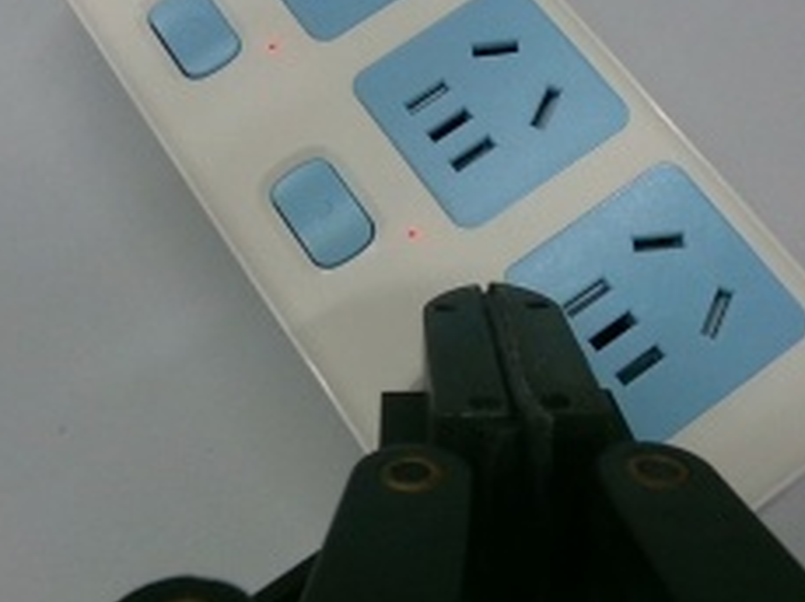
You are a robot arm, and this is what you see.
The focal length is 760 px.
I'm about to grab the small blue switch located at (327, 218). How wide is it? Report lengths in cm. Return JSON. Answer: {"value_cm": 1.1}
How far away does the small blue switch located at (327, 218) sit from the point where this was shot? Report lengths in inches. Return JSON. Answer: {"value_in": 4.8}
